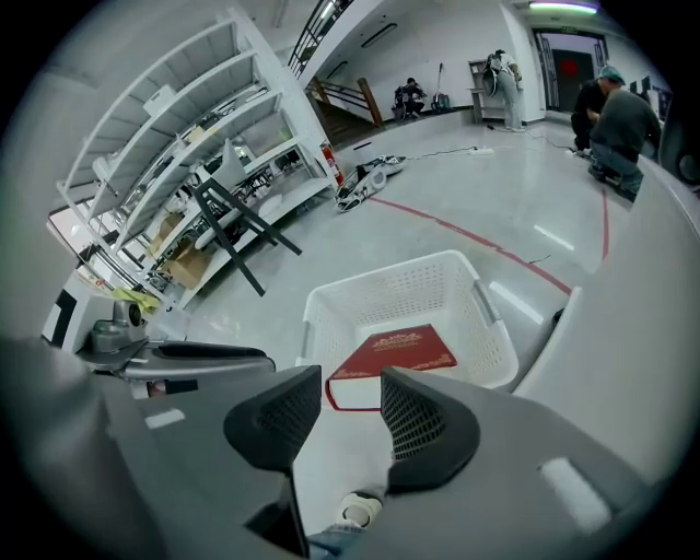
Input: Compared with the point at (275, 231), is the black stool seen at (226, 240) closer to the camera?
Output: Yes
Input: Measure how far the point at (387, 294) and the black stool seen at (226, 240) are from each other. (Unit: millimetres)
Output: That's roughly 791 millimetres.
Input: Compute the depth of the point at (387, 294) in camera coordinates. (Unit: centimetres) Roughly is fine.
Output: 40 centimetres, roughly.
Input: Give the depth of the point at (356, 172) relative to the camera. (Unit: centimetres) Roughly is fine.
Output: About 124 centimetres.
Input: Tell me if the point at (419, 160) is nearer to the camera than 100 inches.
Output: Yes
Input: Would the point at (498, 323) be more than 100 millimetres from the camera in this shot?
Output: Yes
